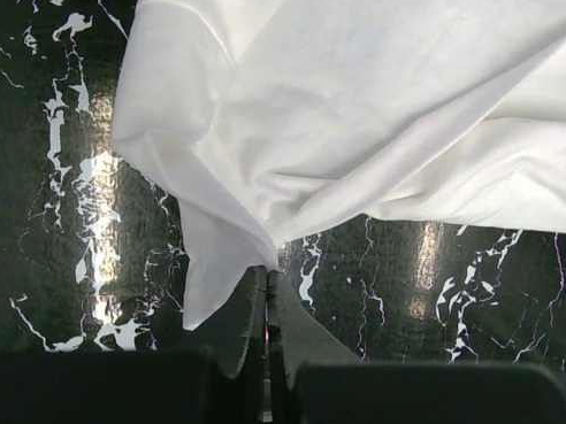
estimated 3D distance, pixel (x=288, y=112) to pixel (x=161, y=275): 0.131 meters
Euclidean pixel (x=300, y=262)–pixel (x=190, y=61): 0.145 meters
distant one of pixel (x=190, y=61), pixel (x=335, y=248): pixel (x=335, y=248)
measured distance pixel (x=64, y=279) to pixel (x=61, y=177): 0.065 meters
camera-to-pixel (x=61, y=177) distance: 0.261 meters
